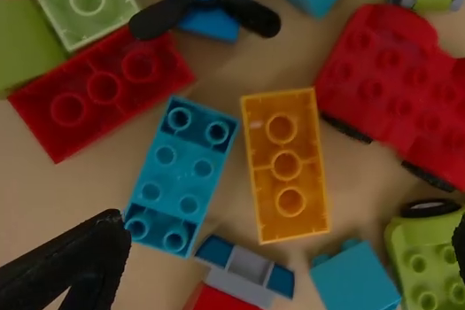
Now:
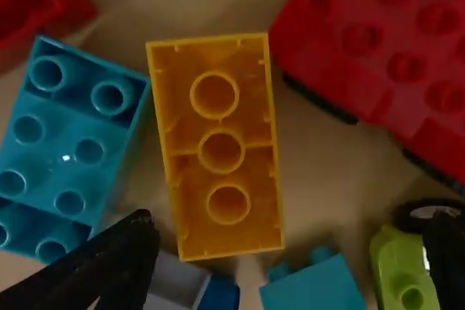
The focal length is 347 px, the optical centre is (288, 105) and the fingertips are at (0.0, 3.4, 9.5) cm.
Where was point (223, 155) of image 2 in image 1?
[286, 169]
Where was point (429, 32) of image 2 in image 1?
[411, 84]
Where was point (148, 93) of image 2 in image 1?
[238, 129]
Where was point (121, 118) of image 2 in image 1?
[219, 147]
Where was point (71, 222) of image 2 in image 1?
[182, 221]
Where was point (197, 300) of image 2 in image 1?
[265, 280]
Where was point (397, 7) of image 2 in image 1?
[390, 70]
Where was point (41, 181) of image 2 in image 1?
[170, 189]
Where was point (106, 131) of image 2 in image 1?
[211, 155]
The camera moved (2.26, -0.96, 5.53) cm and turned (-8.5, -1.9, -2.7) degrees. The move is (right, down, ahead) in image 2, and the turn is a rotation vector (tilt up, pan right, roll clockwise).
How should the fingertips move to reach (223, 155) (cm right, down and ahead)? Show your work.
In image 1: (286, 169)
Lens distortion: small
With the camera's turn undone = (286, 169) rotated by (8.5, 1.9, 2.7) degrees = (296, 117)
Disparity in x = 296 - 223 = 73 px
Pixels from centre = 296 - 288 = 8 px
Depth = (focal length * move right - pixels from centre * move ahead) / disparity = (347 * 2.26 - 8 * 5.53) / 73 = (784.22 - 44.24) / 73 = 739.98 / 73 = 10.1 cm
Right of the camera = (x - centre x) * depth / focal length = (223 - 288) * 10.1 / 347 = -1.9 cm
Down from the camera = (y - centre y) * depth / focal length = (155 - 105) * 10.1 / 347 = 1.5 cm
From the fingertips = (right, down, depth) - fingertips = (-1.9, 1.5, 10.1) - (0.0, 3.4, 9.5) = (-1.9, -1.9, 0.6) cm
Between the fingers? maybe
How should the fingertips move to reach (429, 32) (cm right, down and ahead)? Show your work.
In image 1: (411, 84)
Lens distortion: small
With the camera's turn undone = (411, 84) rotated by (8.5, 1.9, 2.7) degrees = (429, 37)
Disparity in y = 37 - 32 = 5 px, too small to triangulate
Depth ~ 9.7 cm
Right of the camera = (x - centre x) * depth / focal length = (429 - 288) * 9.7 / 347 = 3.9 cm
Down from the camera = (y - centre y) * depth / focal length = (32 - 105) * 9.7 / 347 = -2.0 cm
From the fingertips = (right, down, depth) - fingertips = (3.9, -2.0, 9.7) - (0.0, 3.4, 9.5) = (3.9, -5.4, 0.2) cm
Between the fingers? no
